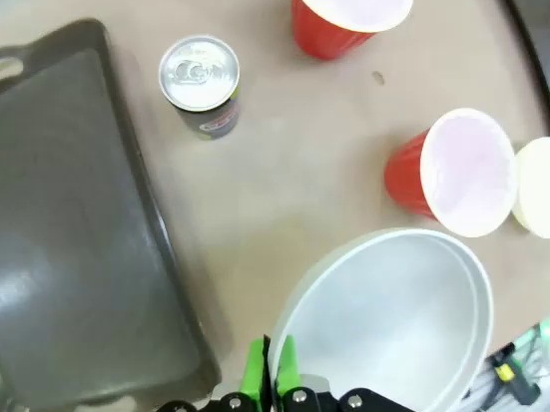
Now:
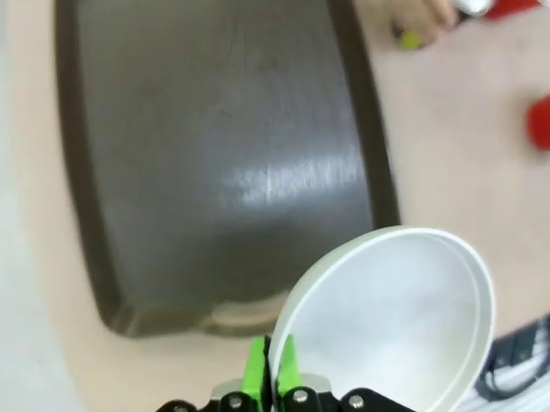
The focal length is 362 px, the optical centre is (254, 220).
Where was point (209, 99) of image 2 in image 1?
[26, 238]
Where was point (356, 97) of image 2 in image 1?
[149, 214]
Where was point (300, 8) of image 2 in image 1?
[88, 124]
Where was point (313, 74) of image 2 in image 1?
[106, 197]
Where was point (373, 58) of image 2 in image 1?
[167, 162]
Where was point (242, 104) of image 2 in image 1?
[51, 239]
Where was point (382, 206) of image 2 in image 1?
[194, 320]
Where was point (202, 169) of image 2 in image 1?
[34, 301]
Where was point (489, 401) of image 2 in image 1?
out of view
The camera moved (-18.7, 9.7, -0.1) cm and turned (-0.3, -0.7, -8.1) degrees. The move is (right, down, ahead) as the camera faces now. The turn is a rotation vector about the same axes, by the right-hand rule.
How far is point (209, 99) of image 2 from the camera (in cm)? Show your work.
Match in image 1: (26, 238)
Lens distortion: too large to triangulate
Depth by eye ≈ 32.3 cm
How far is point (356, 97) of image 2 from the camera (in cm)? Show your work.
Match in image 1: (149, 214)
Lens distortion: too large to triangulate
Depth by eye ≈ 32.3 cm
